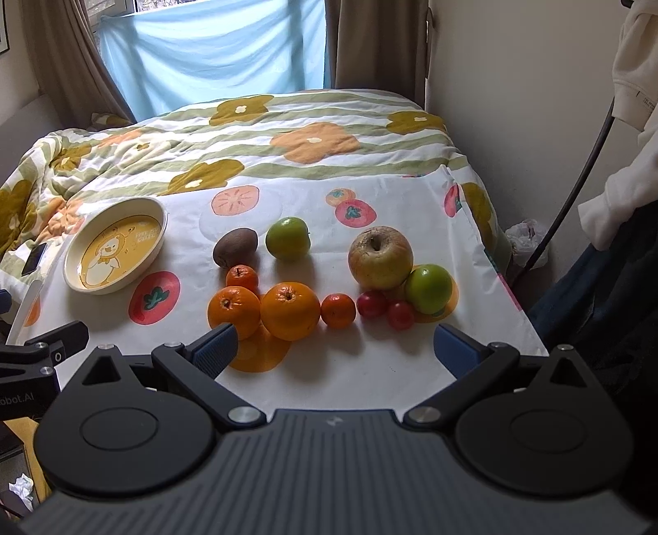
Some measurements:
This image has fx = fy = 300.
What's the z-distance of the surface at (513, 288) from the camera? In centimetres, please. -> 73.0
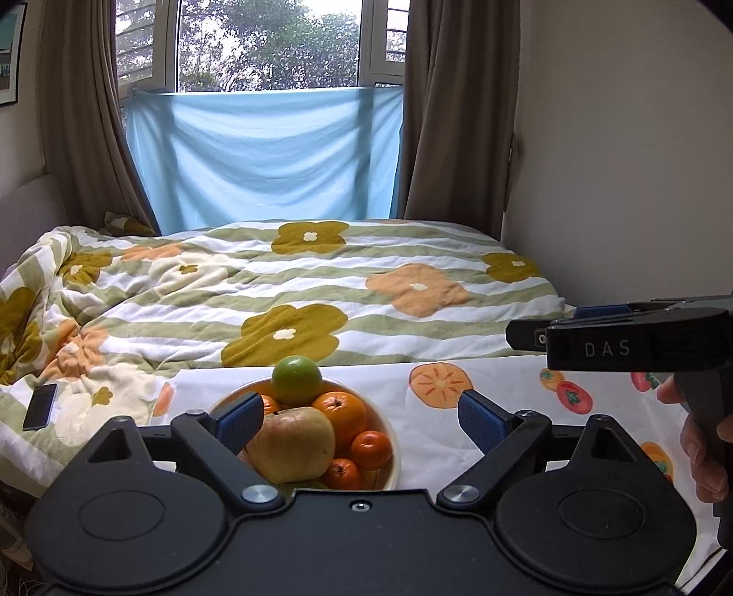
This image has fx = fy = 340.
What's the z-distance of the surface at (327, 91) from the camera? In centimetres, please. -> 127.8
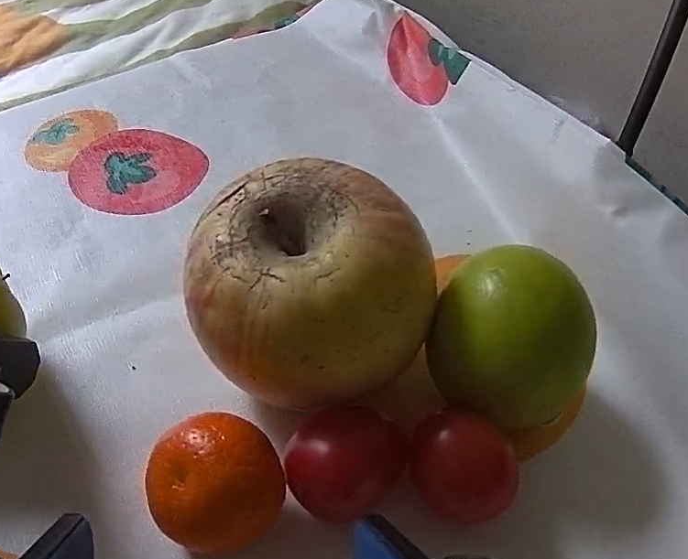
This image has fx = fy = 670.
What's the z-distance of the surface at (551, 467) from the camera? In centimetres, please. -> 20.3
